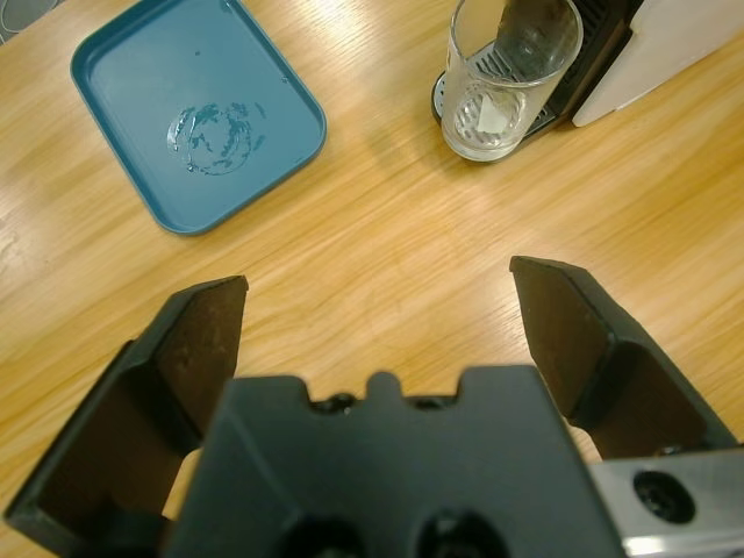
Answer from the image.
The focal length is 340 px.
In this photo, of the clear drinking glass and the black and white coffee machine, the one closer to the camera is the black and white coffee machine.
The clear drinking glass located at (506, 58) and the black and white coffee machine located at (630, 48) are 4 inches apart.
